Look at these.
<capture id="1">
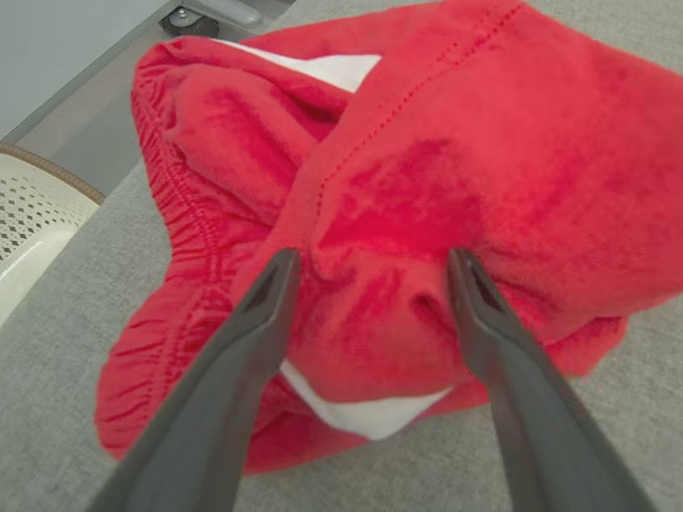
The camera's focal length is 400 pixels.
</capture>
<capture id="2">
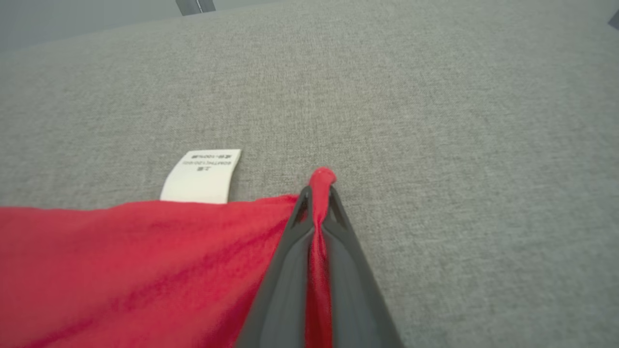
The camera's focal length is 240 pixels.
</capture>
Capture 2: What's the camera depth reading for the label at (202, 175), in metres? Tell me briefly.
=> It's roughly 0.103 m from the lens.
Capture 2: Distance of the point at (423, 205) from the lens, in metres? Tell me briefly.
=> Roughly 0.095 m.
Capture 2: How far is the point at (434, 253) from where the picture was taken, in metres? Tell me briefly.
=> That's 0.086 m.
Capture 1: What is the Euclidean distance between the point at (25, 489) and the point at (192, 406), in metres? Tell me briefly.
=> My estimate is 0.108 m.
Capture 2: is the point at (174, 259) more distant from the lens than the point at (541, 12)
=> nope
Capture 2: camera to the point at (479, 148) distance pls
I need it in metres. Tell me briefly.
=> It's 0.109 m away.
